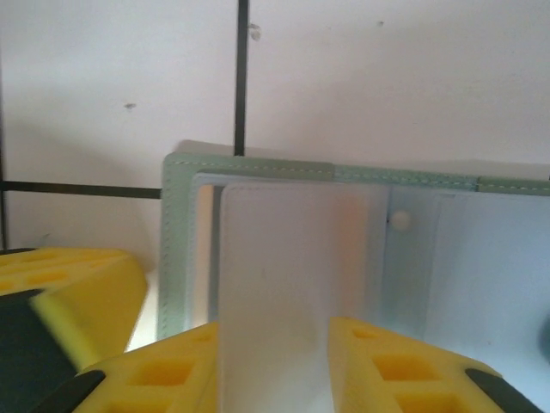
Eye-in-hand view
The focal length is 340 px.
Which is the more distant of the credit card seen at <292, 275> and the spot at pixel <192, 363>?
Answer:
The credit card seen at <292, 275>
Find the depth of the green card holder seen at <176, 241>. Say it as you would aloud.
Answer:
Twelve centimetres
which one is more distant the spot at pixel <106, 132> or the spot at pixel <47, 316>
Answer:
The spot at pixel <106, 132>
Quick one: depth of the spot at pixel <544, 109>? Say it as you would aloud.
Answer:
Ten centimetres
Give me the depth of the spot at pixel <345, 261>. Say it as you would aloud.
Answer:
Eleven centimetres
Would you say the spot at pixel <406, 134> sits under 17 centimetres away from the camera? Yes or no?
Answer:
Yes
